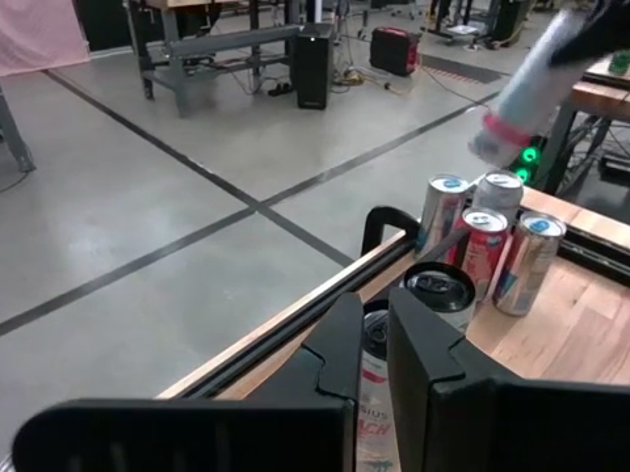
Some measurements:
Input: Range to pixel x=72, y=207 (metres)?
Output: ~2.26 m
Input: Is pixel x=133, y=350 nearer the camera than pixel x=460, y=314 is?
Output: no
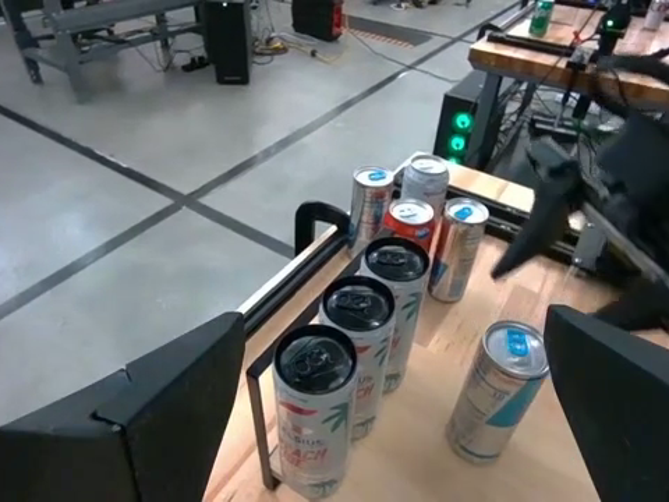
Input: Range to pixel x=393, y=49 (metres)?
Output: ~4.36 m
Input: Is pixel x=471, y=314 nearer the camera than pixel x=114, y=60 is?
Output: yes
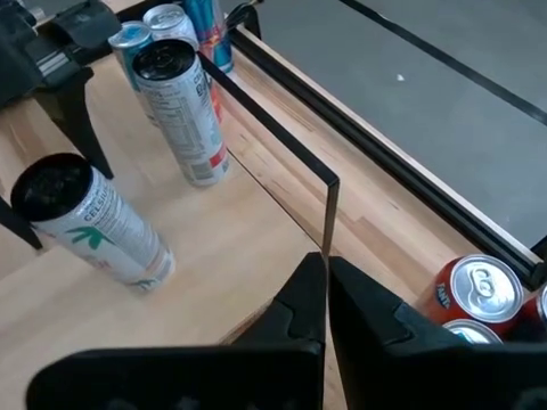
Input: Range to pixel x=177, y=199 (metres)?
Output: ~0.44 m
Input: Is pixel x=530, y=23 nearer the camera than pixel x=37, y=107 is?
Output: no
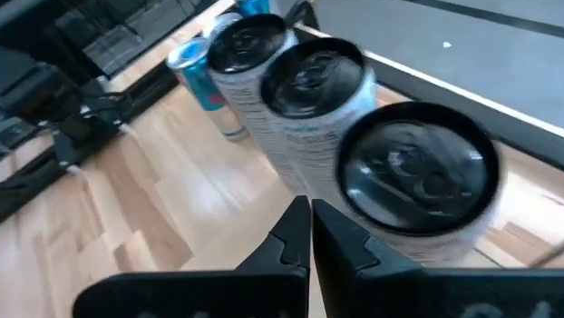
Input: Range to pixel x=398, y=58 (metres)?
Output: ~1.56 m
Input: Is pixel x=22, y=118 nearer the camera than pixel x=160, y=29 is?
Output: yes
